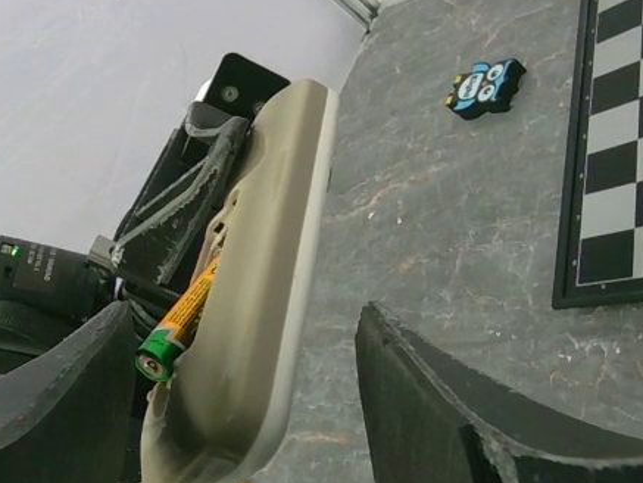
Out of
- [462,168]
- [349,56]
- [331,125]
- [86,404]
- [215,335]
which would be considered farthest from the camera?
[349,56]

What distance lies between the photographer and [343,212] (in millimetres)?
723

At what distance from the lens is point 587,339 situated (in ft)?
1.431

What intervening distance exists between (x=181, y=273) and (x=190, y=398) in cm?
10.9

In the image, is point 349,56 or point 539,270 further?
point 349,56

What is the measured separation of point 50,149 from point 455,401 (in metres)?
0.743

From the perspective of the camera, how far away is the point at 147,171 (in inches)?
31.82

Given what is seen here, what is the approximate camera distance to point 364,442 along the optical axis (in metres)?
0.534

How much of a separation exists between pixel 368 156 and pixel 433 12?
0.203m

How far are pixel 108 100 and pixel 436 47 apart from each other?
0.398m

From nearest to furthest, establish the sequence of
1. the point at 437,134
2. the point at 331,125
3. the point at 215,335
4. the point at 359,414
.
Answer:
the point at 215,335, the point at 331,125, the point at 359,414, the point at 437,134

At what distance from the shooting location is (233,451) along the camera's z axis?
0.122 m

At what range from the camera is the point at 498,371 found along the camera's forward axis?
47.3cm

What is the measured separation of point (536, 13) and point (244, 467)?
619 mm

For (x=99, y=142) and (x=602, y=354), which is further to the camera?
(x=99, y=142)

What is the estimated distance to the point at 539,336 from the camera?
46.4 cm

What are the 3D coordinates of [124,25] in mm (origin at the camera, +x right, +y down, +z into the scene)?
(-247, -269, 771)

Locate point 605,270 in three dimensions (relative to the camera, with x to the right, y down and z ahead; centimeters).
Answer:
(18.0, 1.8, 42.7)

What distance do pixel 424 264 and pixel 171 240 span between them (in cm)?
39.3

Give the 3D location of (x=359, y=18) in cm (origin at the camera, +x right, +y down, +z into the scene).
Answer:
(5.4, -33.2, 95.9)

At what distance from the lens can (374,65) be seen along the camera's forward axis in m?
0.831

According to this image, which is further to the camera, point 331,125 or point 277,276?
point 331,125

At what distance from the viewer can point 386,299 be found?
59.9 centimetres
